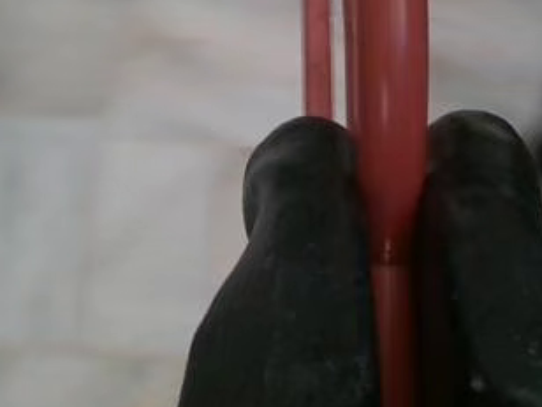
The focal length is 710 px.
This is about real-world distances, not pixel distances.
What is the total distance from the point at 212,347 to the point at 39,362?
0.805 metres

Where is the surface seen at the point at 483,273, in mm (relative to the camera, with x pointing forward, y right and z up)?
(65, 20, -6)

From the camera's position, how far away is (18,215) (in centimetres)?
87.3

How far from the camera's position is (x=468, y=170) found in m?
0.078

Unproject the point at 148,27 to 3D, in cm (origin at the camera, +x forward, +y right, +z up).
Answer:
(94.4, -16.1, 23.4)

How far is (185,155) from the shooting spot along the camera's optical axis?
34.04 inches

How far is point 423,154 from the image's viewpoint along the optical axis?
0.082m

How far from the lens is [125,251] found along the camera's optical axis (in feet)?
2.754

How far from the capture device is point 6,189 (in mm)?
886

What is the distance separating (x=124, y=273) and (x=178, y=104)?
21.6cm

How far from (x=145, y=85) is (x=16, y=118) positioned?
166mm

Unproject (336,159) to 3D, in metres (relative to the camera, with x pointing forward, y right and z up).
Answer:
(0.086, 0.008, 0.005)

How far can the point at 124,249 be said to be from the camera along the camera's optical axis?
33.09 inches

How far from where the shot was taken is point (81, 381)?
2.627 feet

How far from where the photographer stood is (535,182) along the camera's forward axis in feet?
0.263
